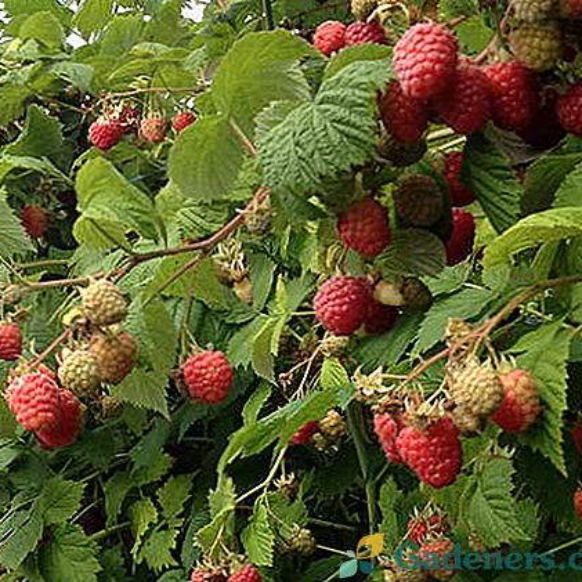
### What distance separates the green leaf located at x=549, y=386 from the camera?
Somewhere near 53.2 cm.

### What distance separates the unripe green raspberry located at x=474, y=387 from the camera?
Somewhere near 51.9 cm.

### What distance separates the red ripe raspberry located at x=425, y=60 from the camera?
Somewhere near 50.2 cm.

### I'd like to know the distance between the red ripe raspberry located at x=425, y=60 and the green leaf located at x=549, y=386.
It's about 11.3 cm.

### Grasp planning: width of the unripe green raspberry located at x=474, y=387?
About 1.6 cm across.

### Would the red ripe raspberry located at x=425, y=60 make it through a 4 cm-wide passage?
yes

